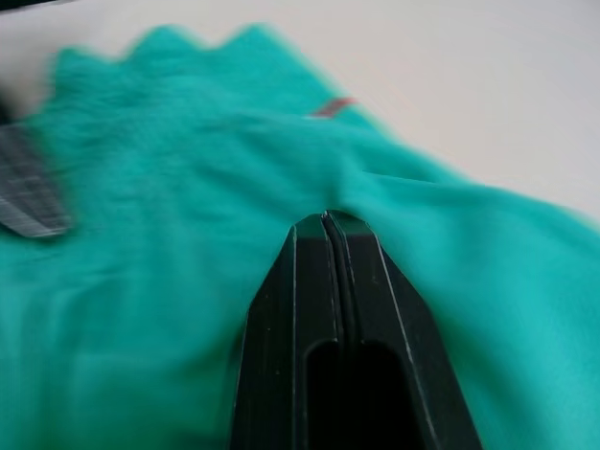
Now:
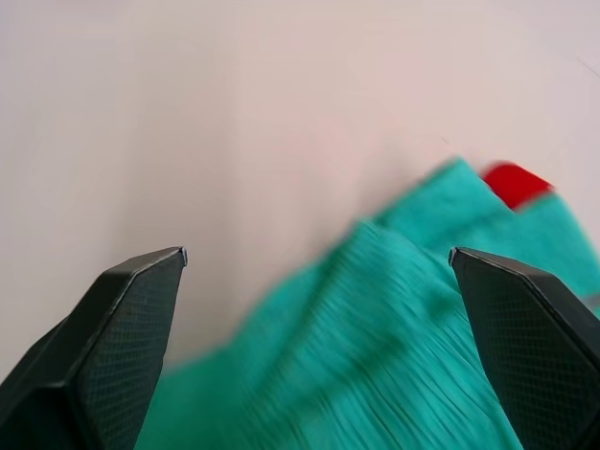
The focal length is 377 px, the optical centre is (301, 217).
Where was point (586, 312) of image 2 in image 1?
on the gripper
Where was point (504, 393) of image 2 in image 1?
on the gripper
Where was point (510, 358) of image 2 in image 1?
on the gripper
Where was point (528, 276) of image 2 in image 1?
on the gripper
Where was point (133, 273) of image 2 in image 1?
on the gripper
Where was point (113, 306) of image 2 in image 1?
on the gripper
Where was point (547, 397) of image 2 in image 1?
on the gripper
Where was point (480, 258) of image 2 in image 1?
on the gripper
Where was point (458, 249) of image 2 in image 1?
on the gripper
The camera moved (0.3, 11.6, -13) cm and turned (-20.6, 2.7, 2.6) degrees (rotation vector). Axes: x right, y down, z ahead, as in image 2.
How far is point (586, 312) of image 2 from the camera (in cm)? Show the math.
In image 1: it moves with the camera, so can't triangulate
Depth ~ 6.3 cm
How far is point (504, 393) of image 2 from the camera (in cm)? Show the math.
In image 1: it moves with the camera, so can't triangulate
Depth ~ 7.6 cm
